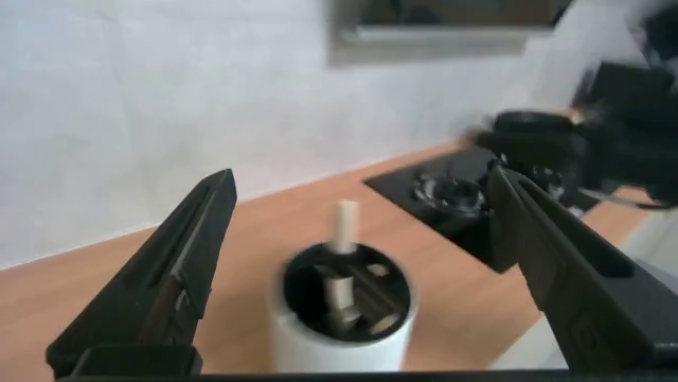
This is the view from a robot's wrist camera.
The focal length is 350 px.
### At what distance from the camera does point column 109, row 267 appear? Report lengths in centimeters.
Roughly 60.7 centimeters from the viewpoint.

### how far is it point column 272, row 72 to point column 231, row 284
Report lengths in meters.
0.500 meters

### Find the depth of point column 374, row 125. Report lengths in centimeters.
Looks like 109.5 centimeters.

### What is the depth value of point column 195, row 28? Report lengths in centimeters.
I'd say 66.6 centimeters.

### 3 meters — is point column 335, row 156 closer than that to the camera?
Yep

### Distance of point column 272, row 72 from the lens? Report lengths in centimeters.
Close to 81.6 centimeters.

